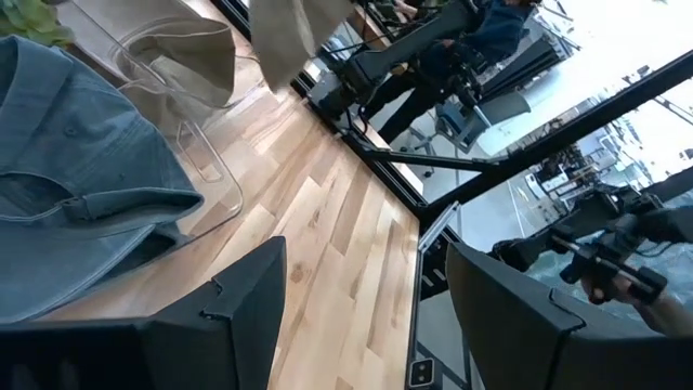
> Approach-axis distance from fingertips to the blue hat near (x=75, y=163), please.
approximately 7.5 inches
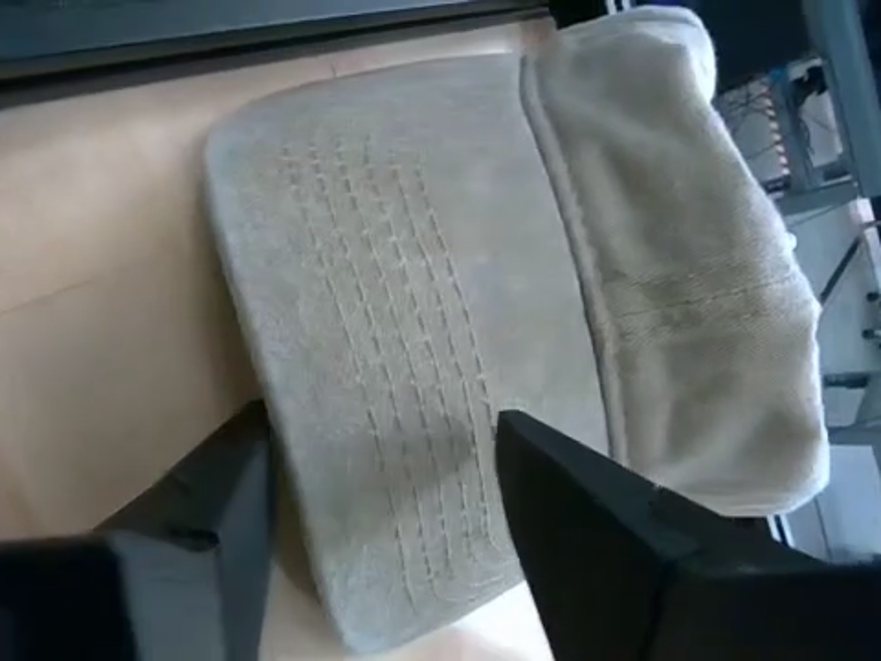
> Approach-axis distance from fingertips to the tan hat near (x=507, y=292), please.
approximately 0.8 inches
